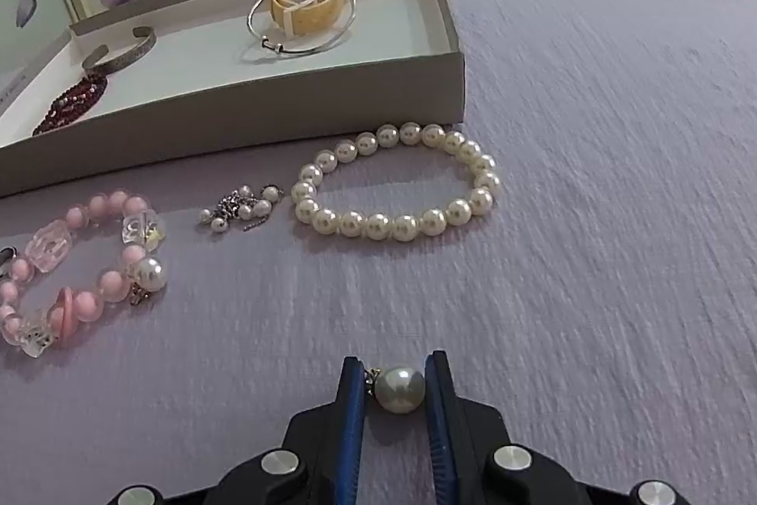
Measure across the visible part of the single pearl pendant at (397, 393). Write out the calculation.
Real size ≈ 1.3 cm
Opposite edges: (396, 367), (399, 415)
Size in pixels = √((399 − 396)² + (415 − 367)²) = 48 px
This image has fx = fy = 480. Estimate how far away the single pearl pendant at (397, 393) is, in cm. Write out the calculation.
Depth = focal length × real size ÷ size in pixels = 480 × 1.3 ÷ 48 = 13.0 cm
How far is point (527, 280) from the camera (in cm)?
14.6
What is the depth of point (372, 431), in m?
0.120
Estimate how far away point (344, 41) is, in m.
0.263
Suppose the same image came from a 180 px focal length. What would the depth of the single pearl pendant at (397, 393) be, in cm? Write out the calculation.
Depth = focal length × real size ÷ size in pixels = 180 × 1.3 ÷ 48 = 4.9 cm
